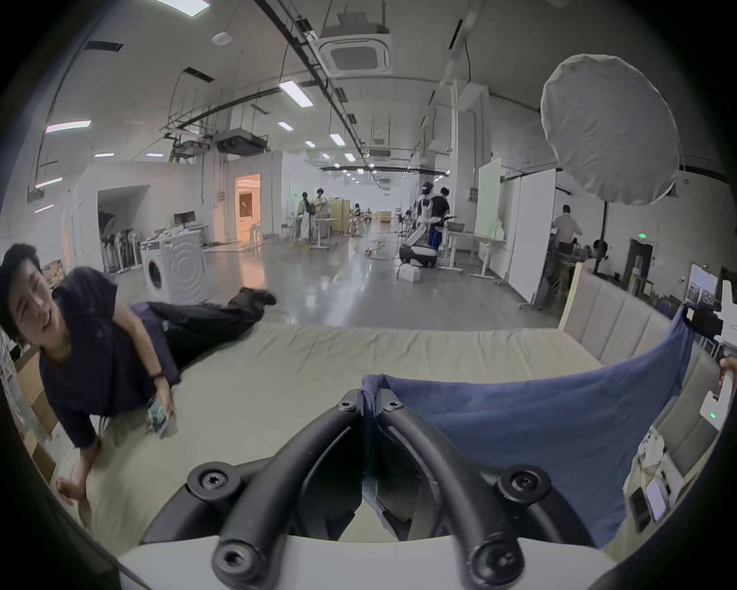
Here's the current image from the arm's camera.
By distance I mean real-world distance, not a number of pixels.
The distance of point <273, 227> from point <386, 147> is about 472cm.
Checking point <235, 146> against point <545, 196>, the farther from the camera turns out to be point <235, 146>.
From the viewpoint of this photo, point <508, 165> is 478cm away.
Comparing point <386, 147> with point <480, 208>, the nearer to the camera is point <480, 208>.
